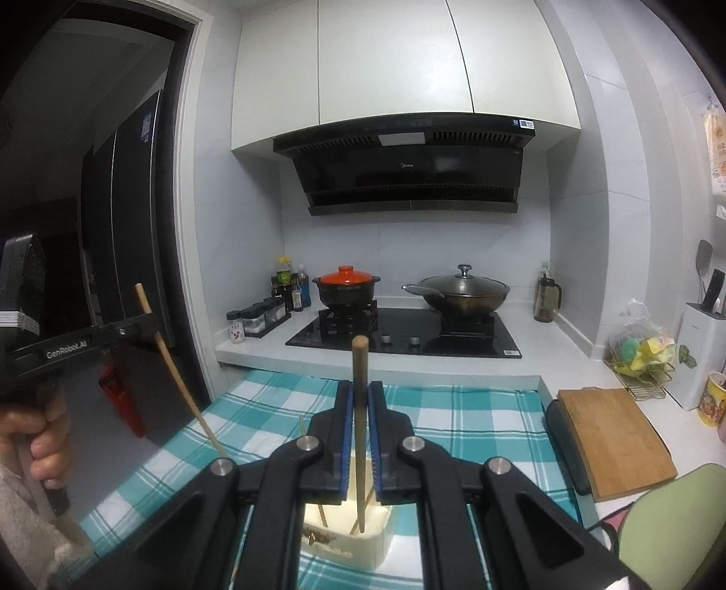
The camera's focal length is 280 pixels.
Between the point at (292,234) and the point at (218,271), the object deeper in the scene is the point at (292,234).
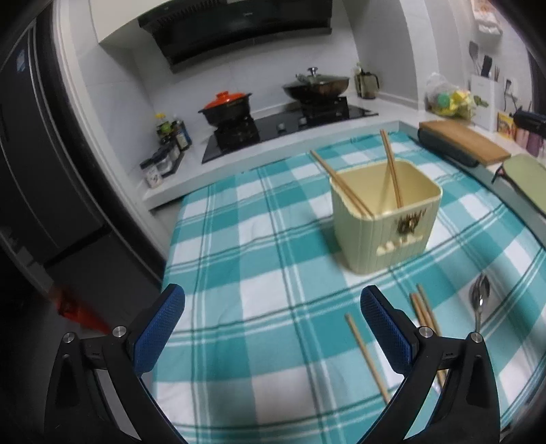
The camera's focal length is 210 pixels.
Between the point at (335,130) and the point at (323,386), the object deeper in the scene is the point at (335,130).
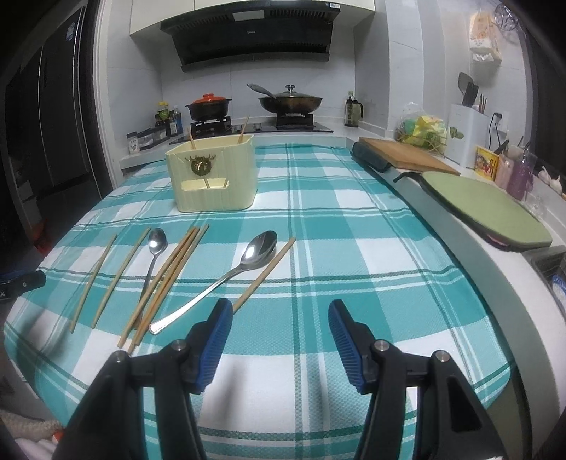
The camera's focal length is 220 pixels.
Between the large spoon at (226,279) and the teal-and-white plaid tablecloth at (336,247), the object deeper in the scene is the teal-and-white plaid tablecloth.
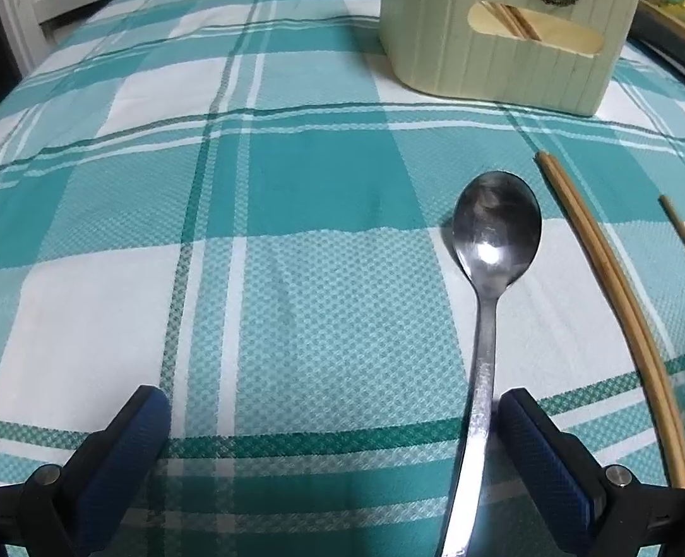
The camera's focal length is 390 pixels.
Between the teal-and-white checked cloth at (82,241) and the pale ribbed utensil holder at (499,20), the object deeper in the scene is the pale ribbed utensil holder.
